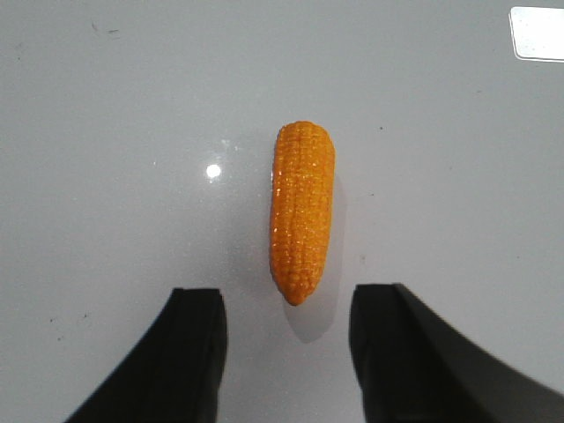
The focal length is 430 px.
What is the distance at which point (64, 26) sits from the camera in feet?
1.45

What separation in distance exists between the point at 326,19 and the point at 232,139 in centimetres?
16.5

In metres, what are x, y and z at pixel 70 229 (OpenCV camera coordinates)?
(-0.160, 0.022, 0.335)

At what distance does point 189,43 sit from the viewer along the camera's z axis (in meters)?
0.42

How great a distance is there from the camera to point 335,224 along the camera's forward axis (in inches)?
12.96

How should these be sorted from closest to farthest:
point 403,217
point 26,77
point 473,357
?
1. point 473,357
2. point 403,217
3. point 26,77

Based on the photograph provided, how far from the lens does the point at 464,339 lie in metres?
0.08

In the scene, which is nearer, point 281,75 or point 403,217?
point 403,217

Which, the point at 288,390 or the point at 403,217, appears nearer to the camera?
the point at 288,390

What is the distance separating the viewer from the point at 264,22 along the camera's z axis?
43.3cm

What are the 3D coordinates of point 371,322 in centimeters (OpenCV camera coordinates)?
(2.0, 2.6, 9.5)

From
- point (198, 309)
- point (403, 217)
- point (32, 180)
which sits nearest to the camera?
point (198, 309)

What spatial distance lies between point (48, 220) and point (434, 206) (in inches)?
11.69

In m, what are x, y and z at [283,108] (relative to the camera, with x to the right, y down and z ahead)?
(0.004, -0.081, 0.382)

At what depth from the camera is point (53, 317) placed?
304mm

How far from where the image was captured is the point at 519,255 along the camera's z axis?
0.31m

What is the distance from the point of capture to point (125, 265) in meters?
0.32

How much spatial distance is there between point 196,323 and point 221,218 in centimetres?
24.5

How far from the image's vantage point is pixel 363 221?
0.33 m

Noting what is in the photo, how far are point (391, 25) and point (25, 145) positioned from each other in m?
0.35

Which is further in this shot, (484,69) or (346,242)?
(484,69)

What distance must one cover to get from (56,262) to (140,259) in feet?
0.20

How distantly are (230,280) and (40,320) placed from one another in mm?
133
